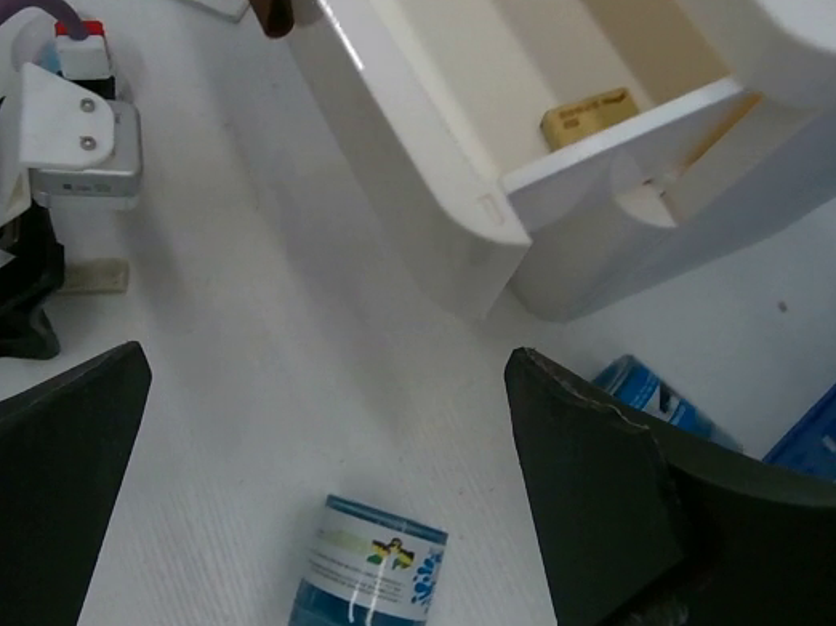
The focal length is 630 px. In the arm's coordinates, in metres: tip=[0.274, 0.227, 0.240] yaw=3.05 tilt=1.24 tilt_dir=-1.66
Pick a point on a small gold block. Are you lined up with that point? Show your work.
Small gold block: pixel (588, 116)
Spot straight below the gripper: (339, 458)
Gap right in the picture ≈ 0.093 m
Gap up in the picture ≈ 0.107 m
Picture right, in the arm's axes = (cos(yaw), sin(yaw)) = (cos(3.05), sin(3.05)) = (-0.996, 0.091)
Picture up, in the arm's axes = (-sin(yaw), cos(yaw)) = (-0.091, -0.996)
Move = gap right × picture right + gap up × picture up = 0.093 × (-0.996, 0.091) + 0.107 × (-0.091, -0.996) = (-0.102, -0.098) m
New position = tip + move = (0.274, 0.227) + (-0.102, -0.098) = (0.172, 0.129) m
Length of the move = √((-0.102)² + (-0.098)²) = 0.141 m
Lined up (within 0.02 m)? 0.141 ≥ 0.02, so no
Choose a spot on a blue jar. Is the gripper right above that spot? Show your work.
Blue jar: pixel (369, 596)
Spot straight below the gripper: (339, 458)
Gap right in the picture ≈ 0.015 m
Gap up in the picture ≈ -0.067 m
Picture right, in the arm's axes = (cos(yaw), sin(yaw)) = (cos(3.05), sin(3.05)) = (-0.996, 0.091)
Picture up, in the arm's axes = (-sin(yaw), cos(yaw)) = (-0.091, -0.996)
Move = gap right × picture right + gap up × picture up = 0.015 × (-0.996, 0.091) + (-0.067) × (-0.091, -0.996) = (-0.009, 0.068) m
New position = tip + move = (0.274, 0.227) + (-0.009, 0.068) = (0.265, 0.295) m
Length of the move = √((-0.009)² + 0.068²) = 0.069 m
Lined up (within 0.02 m)? 0.069 ≥ 0.02, so no
